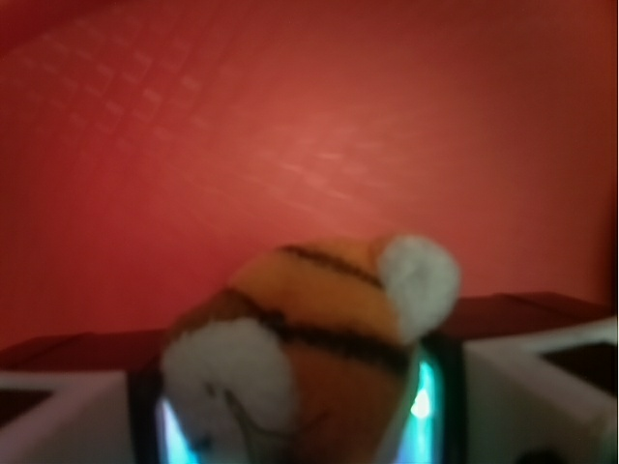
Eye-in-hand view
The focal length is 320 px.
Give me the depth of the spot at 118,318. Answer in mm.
93 mm
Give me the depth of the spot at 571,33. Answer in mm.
94 mm
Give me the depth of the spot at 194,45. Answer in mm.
90 mm
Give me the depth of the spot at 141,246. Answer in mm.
94 mm
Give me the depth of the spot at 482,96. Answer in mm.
95 mm
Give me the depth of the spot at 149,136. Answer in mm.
93 mm
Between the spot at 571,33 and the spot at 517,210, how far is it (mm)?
65 mm
